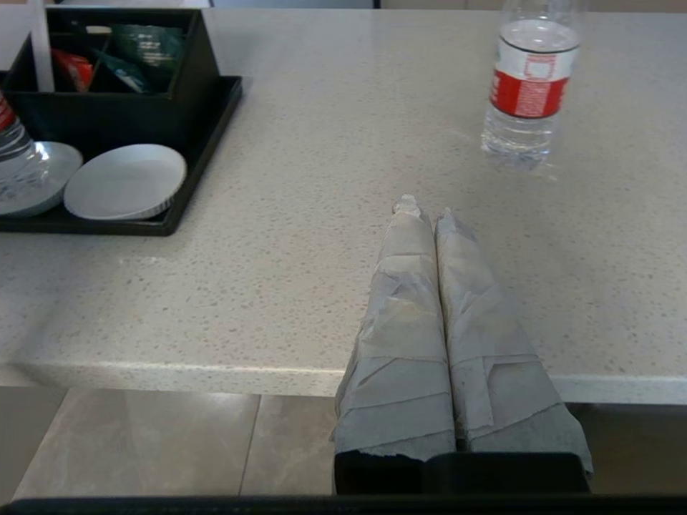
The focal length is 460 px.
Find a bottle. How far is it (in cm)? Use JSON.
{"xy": [542, 22], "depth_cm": 35.5}
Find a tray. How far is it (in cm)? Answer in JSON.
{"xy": [51, 222], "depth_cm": 38.7}
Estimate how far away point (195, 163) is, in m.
0.437
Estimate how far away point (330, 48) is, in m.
0.587
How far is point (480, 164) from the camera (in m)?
0.447
